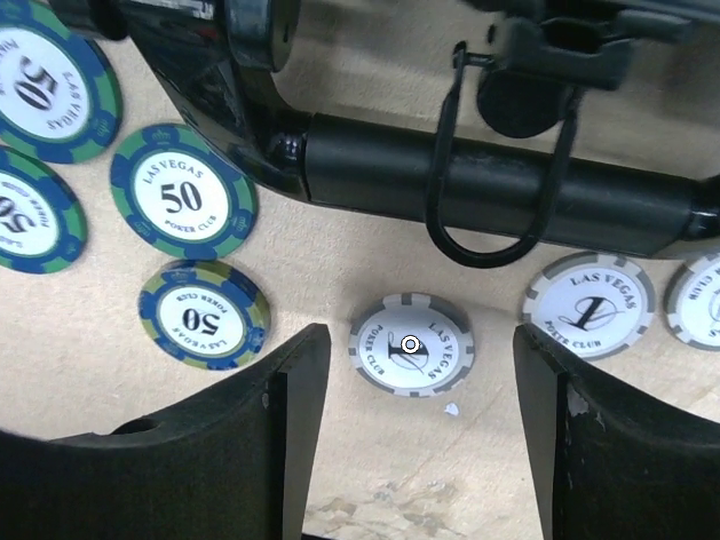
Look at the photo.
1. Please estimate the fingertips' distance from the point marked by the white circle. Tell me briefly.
0.4in away.
